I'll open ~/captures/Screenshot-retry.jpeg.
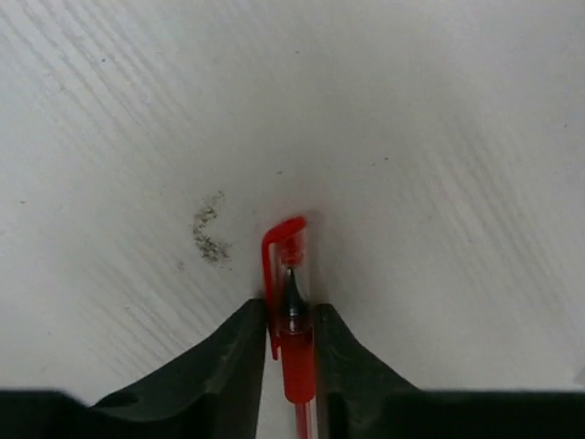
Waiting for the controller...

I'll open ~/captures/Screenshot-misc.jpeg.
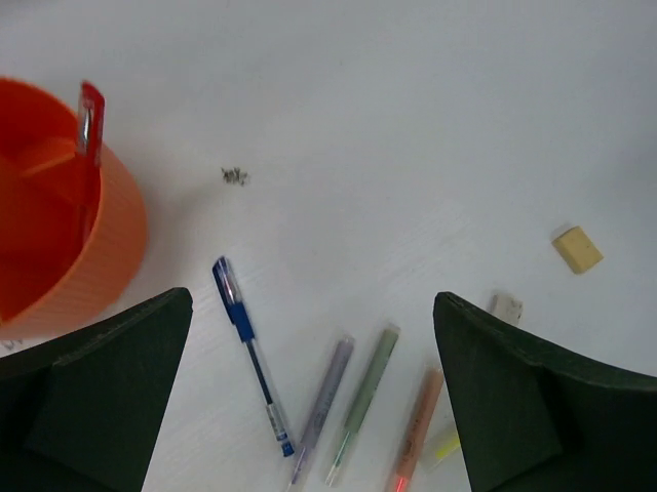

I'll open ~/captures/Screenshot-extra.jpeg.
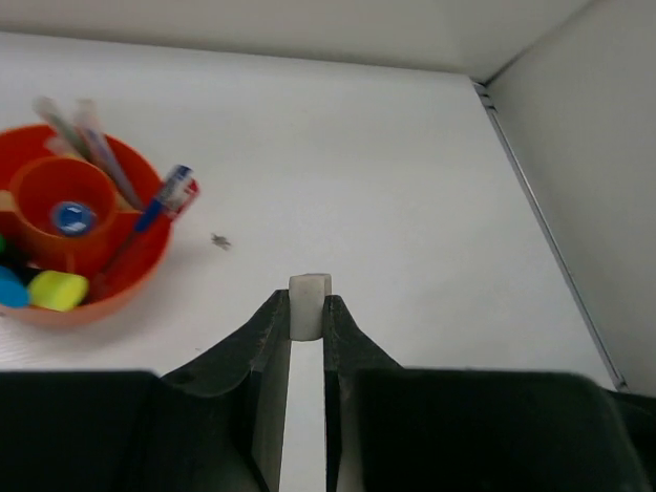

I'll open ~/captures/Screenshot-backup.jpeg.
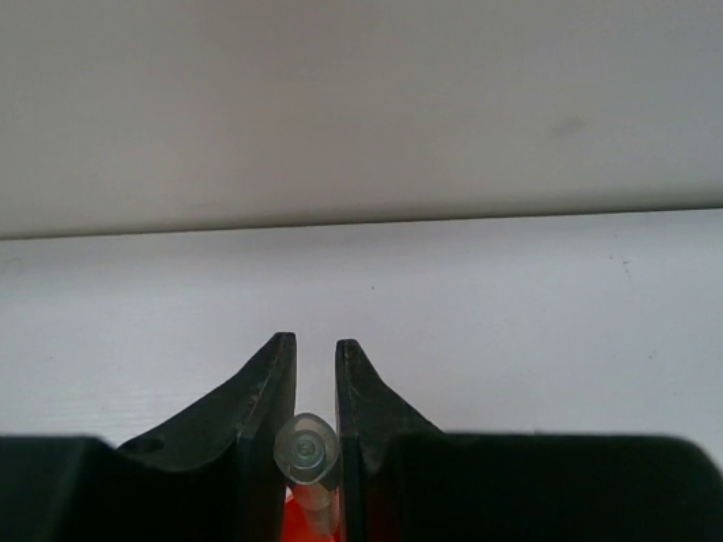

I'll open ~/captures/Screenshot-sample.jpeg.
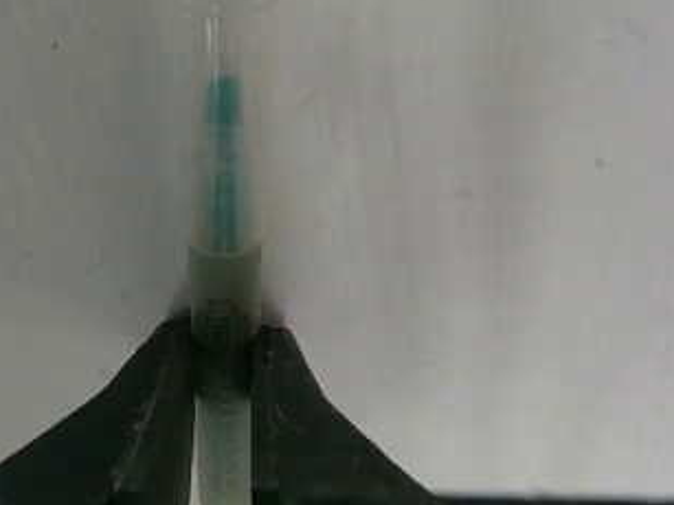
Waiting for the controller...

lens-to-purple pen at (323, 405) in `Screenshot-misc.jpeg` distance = 28cm
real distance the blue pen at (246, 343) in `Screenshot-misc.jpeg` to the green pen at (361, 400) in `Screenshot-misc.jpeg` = 9cm
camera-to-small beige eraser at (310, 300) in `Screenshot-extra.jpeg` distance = 14cm
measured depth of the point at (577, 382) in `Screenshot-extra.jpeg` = 3cm
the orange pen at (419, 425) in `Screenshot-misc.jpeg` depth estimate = 29cm
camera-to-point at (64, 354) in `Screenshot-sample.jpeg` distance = 14cm
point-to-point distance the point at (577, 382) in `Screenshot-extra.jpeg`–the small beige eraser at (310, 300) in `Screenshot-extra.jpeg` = 11cm
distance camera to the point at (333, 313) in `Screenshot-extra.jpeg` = 12cm
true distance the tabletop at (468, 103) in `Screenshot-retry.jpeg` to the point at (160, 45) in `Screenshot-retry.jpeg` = 8cm
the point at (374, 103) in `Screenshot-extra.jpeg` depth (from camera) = 66cm
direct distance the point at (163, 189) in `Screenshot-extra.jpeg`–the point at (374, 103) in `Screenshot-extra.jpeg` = 44cm
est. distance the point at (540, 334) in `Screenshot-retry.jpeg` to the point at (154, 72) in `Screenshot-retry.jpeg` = 14cm
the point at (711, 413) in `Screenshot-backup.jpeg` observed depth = 35cm
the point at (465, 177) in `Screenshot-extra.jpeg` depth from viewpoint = 71cm
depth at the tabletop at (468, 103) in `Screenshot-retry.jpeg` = 12cm
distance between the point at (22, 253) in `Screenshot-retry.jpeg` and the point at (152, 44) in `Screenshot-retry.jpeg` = 8cm
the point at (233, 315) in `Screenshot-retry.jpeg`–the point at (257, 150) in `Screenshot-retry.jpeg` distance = 4cm
